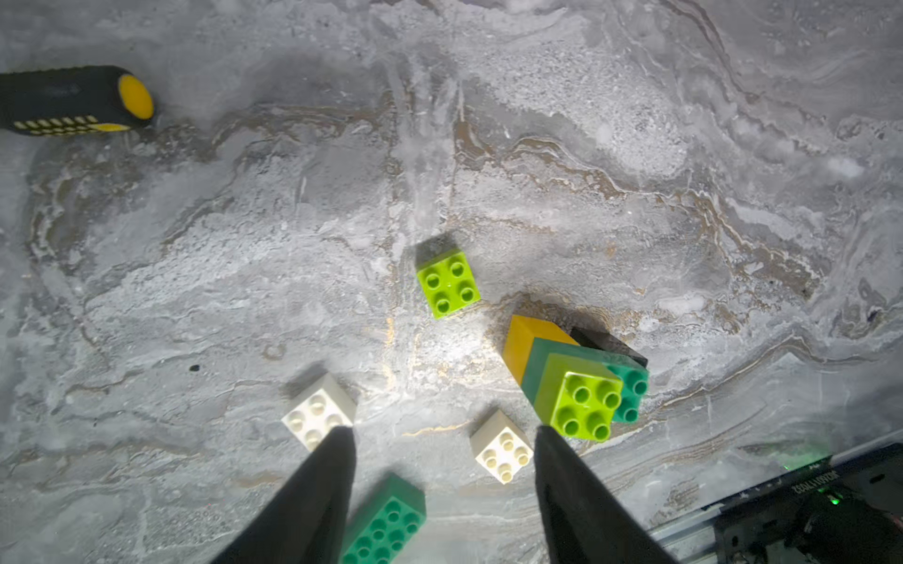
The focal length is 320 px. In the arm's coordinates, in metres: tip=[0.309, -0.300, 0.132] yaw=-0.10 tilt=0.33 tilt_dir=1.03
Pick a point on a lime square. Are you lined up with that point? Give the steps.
Lime square: pixel (448, 284)
Going straight down, the gripper lands at: (420, 318)
Error right in the picture ≈ 0.017 m
Error up in the picture ≈ 0.026 m
Picture right, in the arm's axes = (cos(yaw), sin(yaw)) = (cos(-0.10), sin(-0.10)) = (0.995, -0.100)
Picture up, in the arm's axes = (-sin(yaw), cos(yaw)) = (0.100, 0.995)
Move = error right · picture right + error up · picture up = 0.017 · (0.995, -0.100) + 0.026 · (0.100, 0.995) = (0.020, 0.024) m
Target = tip + move = (0.309, -0.300) + (0.020, 0.024) = (0.329, -0.276) m
Length of the move = √(0.020² + 0.024²) = 0.031 m
Lined up (within 0.02 m)? 0.031 ≥ 0.02, so no
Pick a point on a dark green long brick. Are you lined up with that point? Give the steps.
Dark green long brick: pixel (386, 522)
Going straight down, the gripper lands at: (420, 318)
Error right in the picture ≈ -0.027 m
Error up in the picture ≈ -0.132 m
Picture right, in the arm's axes = (cos(yaw), sin(yaw)) = (cos(-0.10), sin(-0.10)) = (0.995, -0.100)
Picture up, in the arm's axes = (-sin(yaw), cos(yaw)) = (0.100, 0.995)
Move = error right · picture right + error up · picture up = -0.027 · (0.995, -0.100) + (-0.132) · (0.100, 0.995) = (-0.040, -0.129) m
Target = tip + move = (0.309, -0.300) + (-0.040, -0.129) = (0.269, -0.429) m
Length of the move = √((-0.040)² + (-0.129)²) = 0.135 m
Lined up (within 0.02 m)? 0.135 ≥ 0.02, so no
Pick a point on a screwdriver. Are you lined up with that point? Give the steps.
Screwdriver: pixel (73, 100)
Going straight down, the gripper lands at: (420, 318)
Error right in the picture ≈ -0.161 m
Error up in the picture ≈ 0.115 m
Picture right, in the arm's axes = (cos(yaw), sin(yaw)) = (cos(-0.10), sin(-0.10)) = (0.995, -0.100)
Picture up, in the arm's axes = (-sin(yaw), cos(yaw)) = (0.100, 0.995)
Move = error right · picture right + error up · picture up = -0.161 · (0.995, -0.100) + 0.115 · (0.100, 0.995) = (-0.149, 0.131) m
Target = tip + move = (0.309, -0.300) + (-0.149, 0.131) = (0.160, -0.169) m
Length of the move = √((-0.149)² + 0.131²) = 0.198 m
Lined up (within 0.02 m)? 0.198 ≥ 0.02, so no
